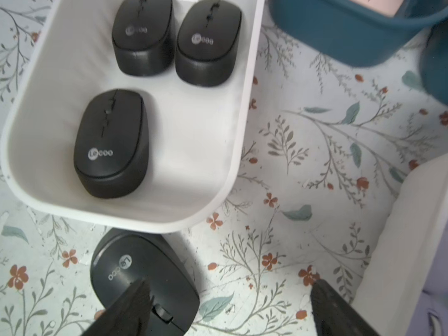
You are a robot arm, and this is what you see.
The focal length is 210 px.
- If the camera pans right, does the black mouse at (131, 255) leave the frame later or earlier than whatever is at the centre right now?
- Earlier
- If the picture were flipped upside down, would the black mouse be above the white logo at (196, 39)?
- Yes
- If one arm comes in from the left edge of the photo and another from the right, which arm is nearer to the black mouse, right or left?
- Left
